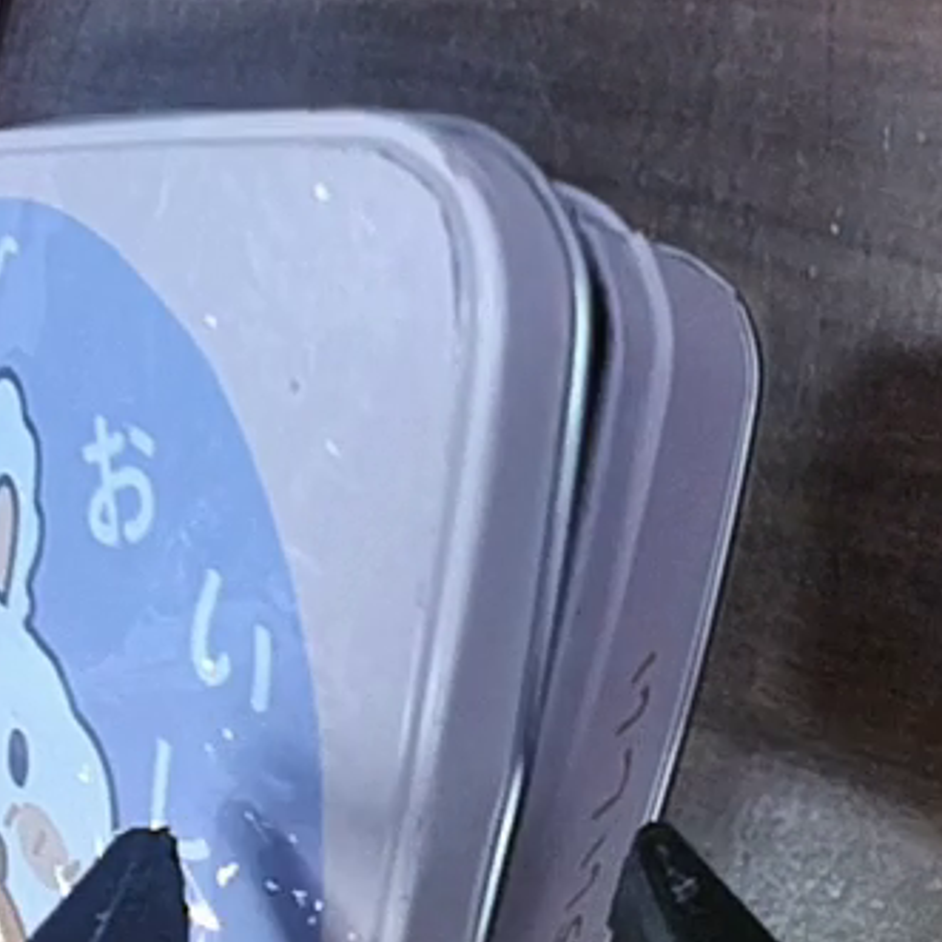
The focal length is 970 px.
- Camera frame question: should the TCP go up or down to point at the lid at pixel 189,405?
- up
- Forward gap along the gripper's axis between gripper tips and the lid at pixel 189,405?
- roughly 3.3 centimetres
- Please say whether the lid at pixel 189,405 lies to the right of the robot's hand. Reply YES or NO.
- NO
